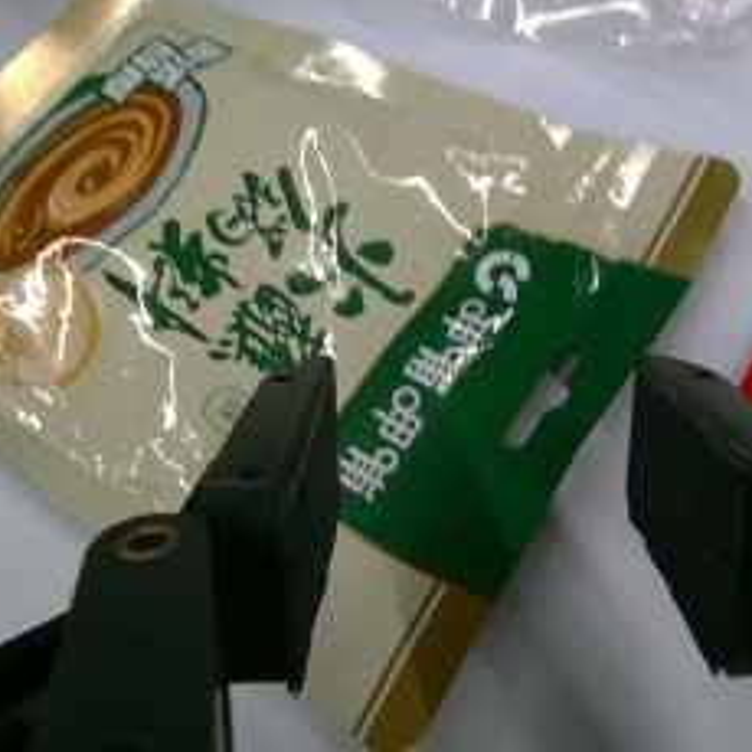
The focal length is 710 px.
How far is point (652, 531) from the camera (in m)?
0.091
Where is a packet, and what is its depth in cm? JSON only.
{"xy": [214, 204], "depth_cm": 16.3}
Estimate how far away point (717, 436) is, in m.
0.075
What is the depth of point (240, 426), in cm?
8.2
